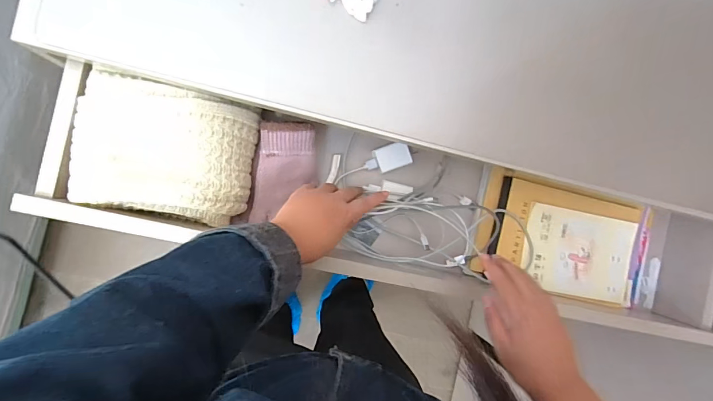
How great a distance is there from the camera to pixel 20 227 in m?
0.912

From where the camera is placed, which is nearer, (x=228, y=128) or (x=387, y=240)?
(x=228, y=128)

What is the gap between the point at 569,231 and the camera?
1.872ft

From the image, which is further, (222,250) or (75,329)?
(222,250)

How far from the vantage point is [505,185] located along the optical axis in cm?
55.9

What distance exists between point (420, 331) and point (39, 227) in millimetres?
1091

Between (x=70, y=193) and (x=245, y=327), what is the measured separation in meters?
0.252

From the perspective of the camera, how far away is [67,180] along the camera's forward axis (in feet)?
1.350

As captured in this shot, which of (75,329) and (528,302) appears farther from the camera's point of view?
(528,302)

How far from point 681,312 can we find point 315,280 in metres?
0.876

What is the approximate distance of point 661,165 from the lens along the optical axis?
0.737 meters

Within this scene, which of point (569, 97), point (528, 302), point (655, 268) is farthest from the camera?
point (569, 97)

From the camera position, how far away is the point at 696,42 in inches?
27.10

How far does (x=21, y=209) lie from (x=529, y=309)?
53.0 centimetres

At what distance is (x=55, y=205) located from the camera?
41.5 centimetres

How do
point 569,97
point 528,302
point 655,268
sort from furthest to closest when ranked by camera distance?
point 569,97 > point 655,268 > point 528,302

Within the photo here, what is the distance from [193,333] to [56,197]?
280mm

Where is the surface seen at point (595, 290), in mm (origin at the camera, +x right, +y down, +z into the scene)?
(357, 135, 579)

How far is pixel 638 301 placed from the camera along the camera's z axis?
0.619 metres

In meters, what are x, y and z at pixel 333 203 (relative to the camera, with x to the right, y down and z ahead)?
(-0.025, 0.003, 0.427)

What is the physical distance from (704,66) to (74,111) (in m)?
0.955

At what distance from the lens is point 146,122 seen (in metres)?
0.419

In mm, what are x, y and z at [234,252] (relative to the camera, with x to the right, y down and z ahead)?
(-99, 42, 314)
